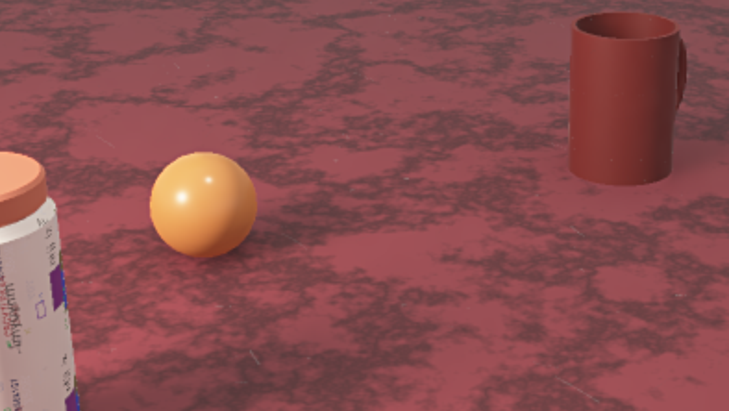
depth from camera for the mug at <624, 97>
Answer in cm. A rough figure will do. Digits only.
Answer:
95
What is the depth value of the ball at <204, 204>? Answer in cm. A rough figure will do. Digits only.
Answer:
85
depth from camera for the point at <65, 361>
Answer in cm. A rough figure will do. Digits only.
Answer:
66
When you look at this picture and think about how far things are from the camera, which would you say is nearer, the point at <631, 104> or the point at <358, 102>?
Answer:
point at <631, 104>
Of the point at <167, 37> and the point at <513, 189>, which one is farther from the camera?
Answer:
point at <167, 37>
So how far away from us is the point at <652, 52> in this picture? Answer in cm. A rough figure will do. Digits only.
Answer:
94
